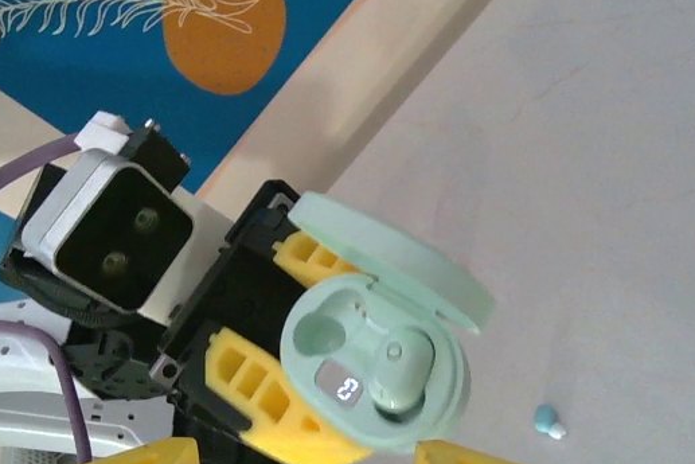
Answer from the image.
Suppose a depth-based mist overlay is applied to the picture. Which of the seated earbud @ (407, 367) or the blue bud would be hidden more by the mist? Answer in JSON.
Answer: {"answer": "the blue bud"}
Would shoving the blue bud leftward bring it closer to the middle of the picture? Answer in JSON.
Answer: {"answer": "yes"}
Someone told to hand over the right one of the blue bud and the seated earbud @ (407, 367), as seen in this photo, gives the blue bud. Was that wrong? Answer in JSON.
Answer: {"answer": "no"}
